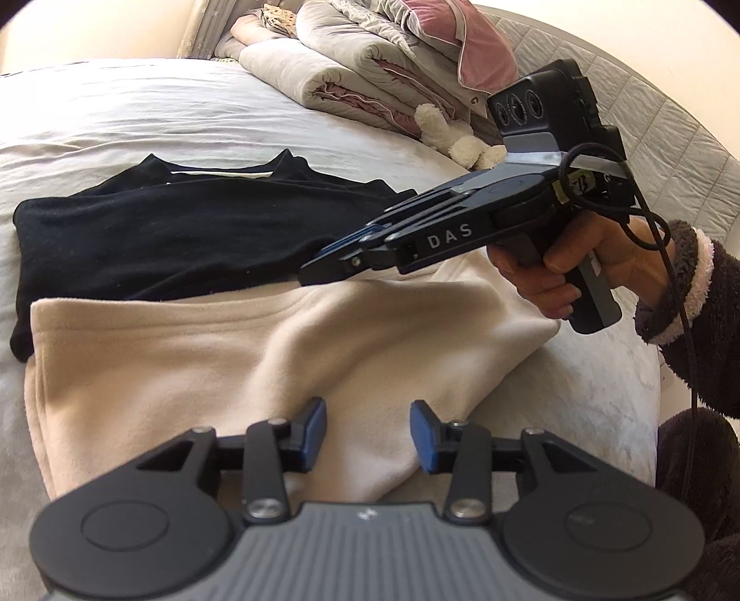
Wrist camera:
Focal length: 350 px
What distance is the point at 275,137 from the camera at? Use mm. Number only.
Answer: 442
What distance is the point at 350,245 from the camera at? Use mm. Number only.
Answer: 193
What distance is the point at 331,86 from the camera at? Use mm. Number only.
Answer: 669
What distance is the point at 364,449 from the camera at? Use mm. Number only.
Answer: 150
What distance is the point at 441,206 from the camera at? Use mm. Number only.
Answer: 174
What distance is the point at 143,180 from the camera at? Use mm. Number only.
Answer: 222
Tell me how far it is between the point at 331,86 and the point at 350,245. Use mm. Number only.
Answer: 708
